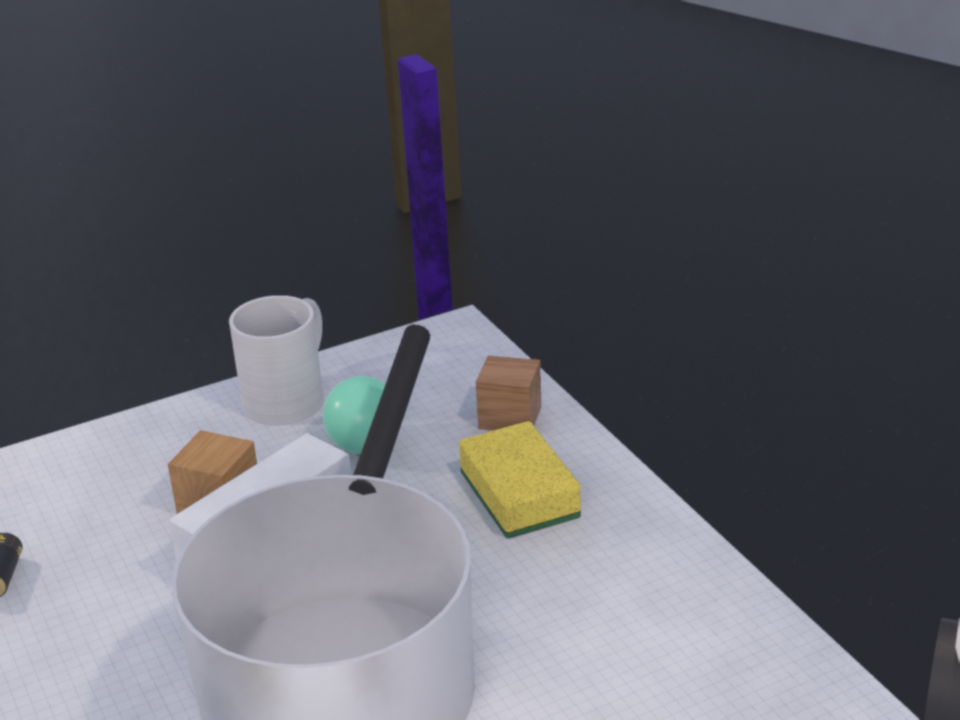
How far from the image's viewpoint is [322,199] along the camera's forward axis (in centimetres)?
350.7

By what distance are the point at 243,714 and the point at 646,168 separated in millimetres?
2685

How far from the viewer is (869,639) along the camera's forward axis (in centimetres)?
222.7

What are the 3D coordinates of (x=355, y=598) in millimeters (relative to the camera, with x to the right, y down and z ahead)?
(-94, 180, 1193)

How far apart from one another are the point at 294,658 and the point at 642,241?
222.6 cm

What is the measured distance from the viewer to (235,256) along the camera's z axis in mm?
3298

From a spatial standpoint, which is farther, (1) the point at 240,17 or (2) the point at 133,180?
(1) the point at 240,17

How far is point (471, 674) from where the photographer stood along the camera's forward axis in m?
1.085

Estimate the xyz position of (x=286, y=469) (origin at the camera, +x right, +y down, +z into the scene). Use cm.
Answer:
(-15.4, 8.7, 125.3)

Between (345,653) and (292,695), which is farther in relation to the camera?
(345,653)

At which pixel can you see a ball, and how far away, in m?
(351,411), 1.318 m

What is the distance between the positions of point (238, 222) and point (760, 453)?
1361mm

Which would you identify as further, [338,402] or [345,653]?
[338,402]

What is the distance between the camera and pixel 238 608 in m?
1.151

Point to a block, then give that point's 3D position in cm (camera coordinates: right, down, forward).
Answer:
[208, 466], at (-21.8, 8.6, 126.6)

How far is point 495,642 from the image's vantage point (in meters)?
1.150

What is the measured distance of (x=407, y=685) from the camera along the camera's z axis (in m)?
1.005

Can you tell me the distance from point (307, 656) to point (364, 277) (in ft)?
6.859

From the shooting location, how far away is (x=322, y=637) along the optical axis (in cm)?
115.7
